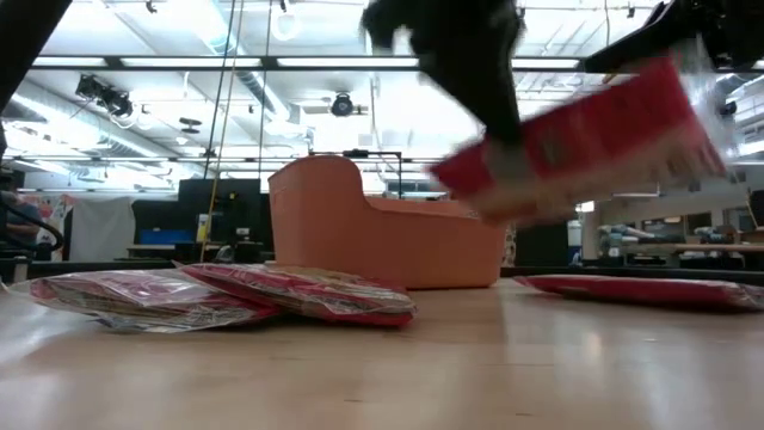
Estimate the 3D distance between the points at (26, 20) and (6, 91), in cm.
7.2
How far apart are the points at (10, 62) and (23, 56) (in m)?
0.012
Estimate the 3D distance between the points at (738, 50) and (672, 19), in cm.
6.4
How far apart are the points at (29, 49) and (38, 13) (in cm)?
3.5
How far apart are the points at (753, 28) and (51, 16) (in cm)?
54.1
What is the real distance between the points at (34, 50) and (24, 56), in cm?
1.0
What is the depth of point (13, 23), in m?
0.338
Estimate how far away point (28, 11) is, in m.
0.340
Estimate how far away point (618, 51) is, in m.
0.316
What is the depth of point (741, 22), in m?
0.234
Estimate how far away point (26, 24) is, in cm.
34.5
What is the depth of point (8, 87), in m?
0.366
